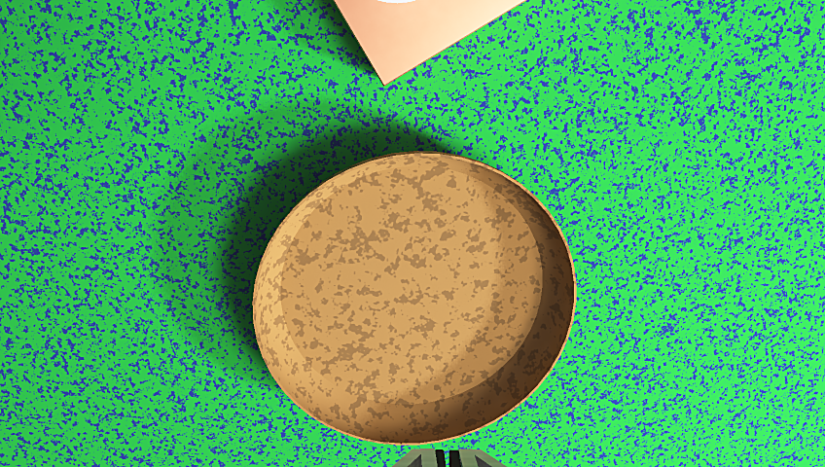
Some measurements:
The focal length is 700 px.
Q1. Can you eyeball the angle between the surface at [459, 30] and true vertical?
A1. About 90°

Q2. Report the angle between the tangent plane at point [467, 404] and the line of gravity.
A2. About 40°

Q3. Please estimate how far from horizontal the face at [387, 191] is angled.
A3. About 0°

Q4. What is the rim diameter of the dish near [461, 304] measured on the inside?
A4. About 13.3 centimeters

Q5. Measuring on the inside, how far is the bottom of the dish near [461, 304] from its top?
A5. About 1.7 centimeters

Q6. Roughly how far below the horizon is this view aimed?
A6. About 68°

